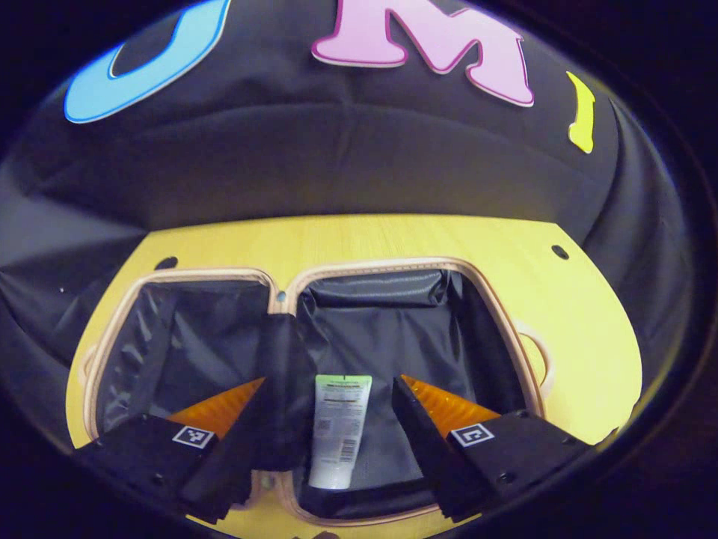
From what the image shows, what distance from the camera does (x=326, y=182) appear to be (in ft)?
1.215

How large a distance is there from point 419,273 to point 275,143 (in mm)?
281

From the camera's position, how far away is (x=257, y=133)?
0.257 m

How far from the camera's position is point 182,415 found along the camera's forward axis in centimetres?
7.0

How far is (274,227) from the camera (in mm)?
446

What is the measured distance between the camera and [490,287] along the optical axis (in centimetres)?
24.3

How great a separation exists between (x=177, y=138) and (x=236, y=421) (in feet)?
1.250

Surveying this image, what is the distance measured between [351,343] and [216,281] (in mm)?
188

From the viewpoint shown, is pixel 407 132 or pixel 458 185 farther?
pixel 458 185

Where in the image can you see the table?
(572,329)

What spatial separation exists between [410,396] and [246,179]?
390 mm

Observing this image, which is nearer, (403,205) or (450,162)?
(450,162)

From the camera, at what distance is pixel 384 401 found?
205mm

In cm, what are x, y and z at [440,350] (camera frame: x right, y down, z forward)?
(9.7, 10.5, 25.1)

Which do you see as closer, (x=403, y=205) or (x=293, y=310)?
(x=293, y=310)

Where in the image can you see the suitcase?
(302, 329)

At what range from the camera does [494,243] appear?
450mm

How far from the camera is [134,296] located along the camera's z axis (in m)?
0.219

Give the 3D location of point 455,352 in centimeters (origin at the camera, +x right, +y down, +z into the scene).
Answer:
(11.4, 10.7, 24.8)
